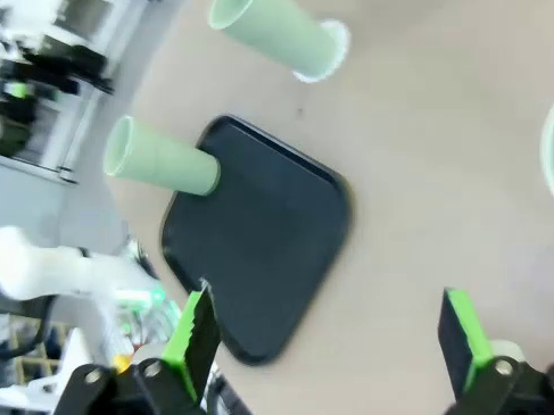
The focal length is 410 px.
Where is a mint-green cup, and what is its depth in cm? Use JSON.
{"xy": [140, 155], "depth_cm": 50.9}
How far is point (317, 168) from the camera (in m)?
0.481
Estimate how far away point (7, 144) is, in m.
3.033
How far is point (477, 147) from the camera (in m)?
0.378
